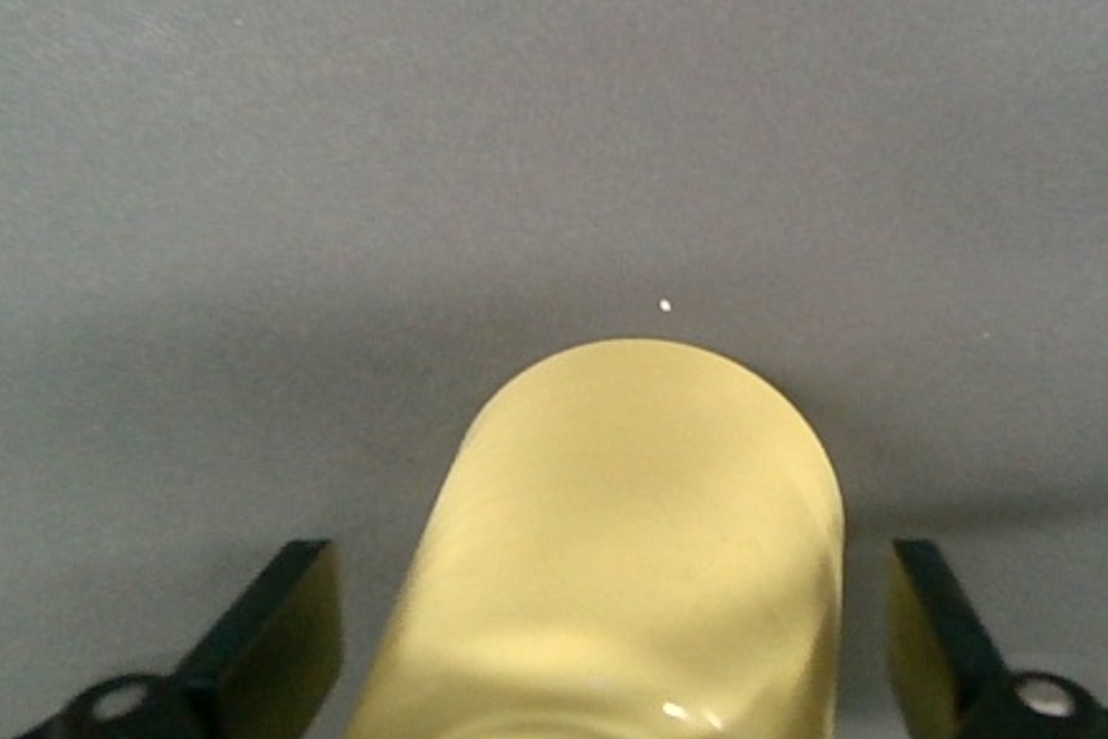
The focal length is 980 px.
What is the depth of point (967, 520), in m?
0.184
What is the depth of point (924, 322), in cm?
17.8
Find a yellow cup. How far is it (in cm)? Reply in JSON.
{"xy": [608, 659], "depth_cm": 10.6}
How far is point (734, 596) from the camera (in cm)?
12.0
